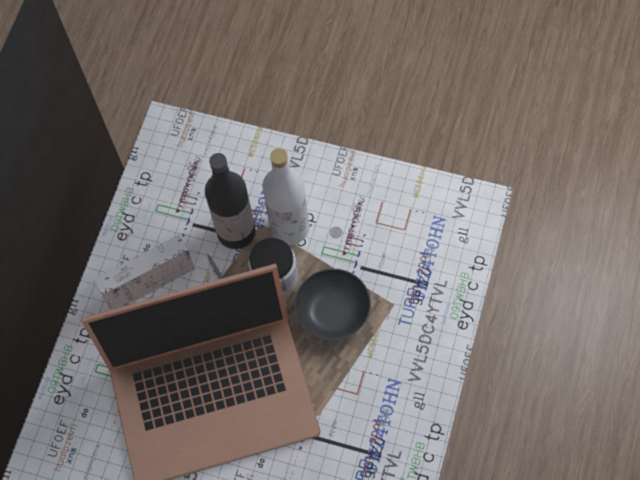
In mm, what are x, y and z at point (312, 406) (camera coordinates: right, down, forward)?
(-14, 301, 2141)

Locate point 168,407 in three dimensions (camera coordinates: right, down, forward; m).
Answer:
(-0.275, 0.304, 2.149)

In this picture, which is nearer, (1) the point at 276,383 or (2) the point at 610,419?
(1) the point at 276,383

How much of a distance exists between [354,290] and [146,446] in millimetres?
476

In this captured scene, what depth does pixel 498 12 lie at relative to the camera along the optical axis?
10.522ft

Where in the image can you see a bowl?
(332, 304)

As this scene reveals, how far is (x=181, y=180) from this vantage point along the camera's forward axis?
234.4cm

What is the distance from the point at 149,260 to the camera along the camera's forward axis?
7.136 ft

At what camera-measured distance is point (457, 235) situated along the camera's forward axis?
2.27 m

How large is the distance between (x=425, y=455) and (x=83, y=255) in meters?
0.99

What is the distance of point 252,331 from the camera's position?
2.20 metres

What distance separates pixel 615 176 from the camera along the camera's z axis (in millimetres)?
3001

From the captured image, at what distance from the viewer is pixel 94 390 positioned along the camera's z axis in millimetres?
2181

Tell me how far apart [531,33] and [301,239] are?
121.7 centimetres

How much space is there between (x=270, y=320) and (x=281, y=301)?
67 mm

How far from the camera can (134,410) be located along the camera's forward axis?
2.15m

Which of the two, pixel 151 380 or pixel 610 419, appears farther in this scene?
pixel 610 419

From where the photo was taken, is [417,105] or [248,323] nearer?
[248,323]

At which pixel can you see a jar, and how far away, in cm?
(278, 256), 216.0 cm
